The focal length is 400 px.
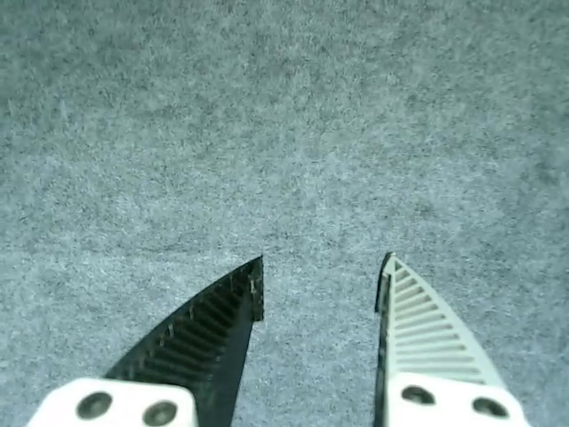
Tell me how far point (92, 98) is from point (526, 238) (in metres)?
0.24

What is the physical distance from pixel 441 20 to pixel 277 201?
122 mm

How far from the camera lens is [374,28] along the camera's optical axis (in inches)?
7.94

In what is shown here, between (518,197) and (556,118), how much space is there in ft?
0.14

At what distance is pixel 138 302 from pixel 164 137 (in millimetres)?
97

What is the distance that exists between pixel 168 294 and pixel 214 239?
44 mm

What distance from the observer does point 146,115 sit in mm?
217

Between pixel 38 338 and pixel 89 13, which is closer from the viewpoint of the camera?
pixel 89 13

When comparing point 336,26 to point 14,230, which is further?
point 14,230

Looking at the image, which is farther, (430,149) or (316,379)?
(316,379)

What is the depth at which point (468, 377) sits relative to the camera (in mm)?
80

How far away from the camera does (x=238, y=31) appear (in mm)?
206

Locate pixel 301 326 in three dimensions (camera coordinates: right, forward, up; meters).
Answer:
(0.010, 0.231, -0.064)

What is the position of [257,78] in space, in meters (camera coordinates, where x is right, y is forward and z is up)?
(-0.014, 0.209, 0.071)

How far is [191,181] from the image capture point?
0.725 ft

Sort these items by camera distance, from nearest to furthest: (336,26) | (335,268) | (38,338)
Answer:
(336,26) → (335,268) → (38,338)

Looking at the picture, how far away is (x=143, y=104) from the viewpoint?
21.6 cm

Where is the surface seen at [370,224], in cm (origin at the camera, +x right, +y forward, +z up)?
(4.7, 21.8, -0.5)

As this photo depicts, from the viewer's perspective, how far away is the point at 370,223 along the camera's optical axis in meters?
0.22

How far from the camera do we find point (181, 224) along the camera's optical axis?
0.23 meters

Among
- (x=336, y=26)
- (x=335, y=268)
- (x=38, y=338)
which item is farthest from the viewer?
(x=38, y=338)

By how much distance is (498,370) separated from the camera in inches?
9.02

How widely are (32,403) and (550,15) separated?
366mm
